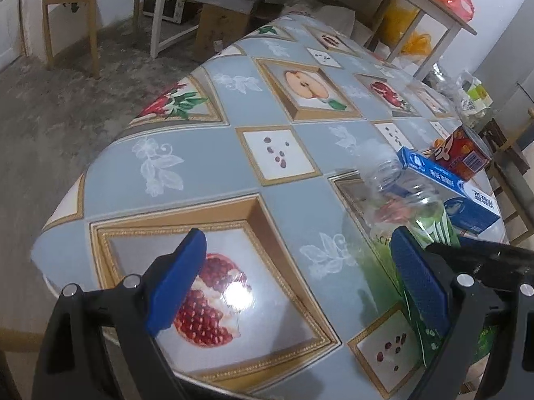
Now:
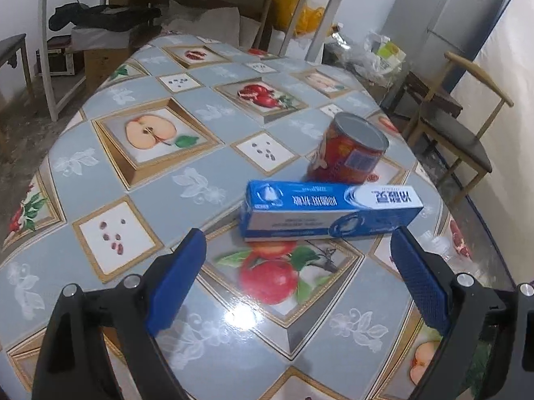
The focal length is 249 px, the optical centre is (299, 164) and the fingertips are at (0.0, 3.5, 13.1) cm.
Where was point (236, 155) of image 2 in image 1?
[375, 130]
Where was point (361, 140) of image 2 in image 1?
[479, 146]
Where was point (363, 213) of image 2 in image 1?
[466, 201]
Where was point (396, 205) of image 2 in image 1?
[485, 206]
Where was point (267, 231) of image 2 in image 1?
[405, 190]
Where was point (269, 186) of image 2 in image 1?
[416, 155]
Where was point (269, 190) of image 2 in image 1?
[416, 158]
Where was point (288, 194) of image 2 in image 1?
[427, 166]
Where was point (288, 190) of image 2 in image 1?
[427, 163]
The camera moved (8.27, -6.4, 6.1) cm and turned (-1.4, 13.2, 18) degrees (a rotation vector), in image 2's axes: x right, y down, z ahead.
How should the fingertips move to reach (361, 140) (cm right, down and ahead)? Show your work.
Match in image 1: (479, 146)
Lens distortion: too large to triangulate
Depth by eye ≈ 22.7 cm
Right of the camera = (x − centre x) × depth ÷ focal length = (361 − 299) × 22.7 ÷ 249 = 5.7 cm
Down from the camera = (y − centre y) × depth ÷ focal length = (140 − 164) × 22.7 ÷ 249 = -2.2 cm
From the fingertips = (right, down, depth) − fingertips = (5.7, -2.2, 22.7) − (0.0, 3.5, 13.1) = (5.7, -5.7, 9.6) cm
Between the fingers? no
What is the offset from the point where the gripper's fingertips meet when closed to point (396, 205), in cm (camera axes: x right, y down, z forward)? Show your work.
Match in image 1: (485, 206)
Lens distortion: too large to triangulate
Depth by eye ≈ 24.9 cm
Right of the camera ≈ 10.4 cm
Down from the camera ≈ 4.4 cm
From the fingertips = (right, down, depth) − fingertips = (10.4, 4.4, 24.9) − (0.0, 3.5, 13.1) = (10.4, 0.9, 11.8) cm
Between the fingers? no
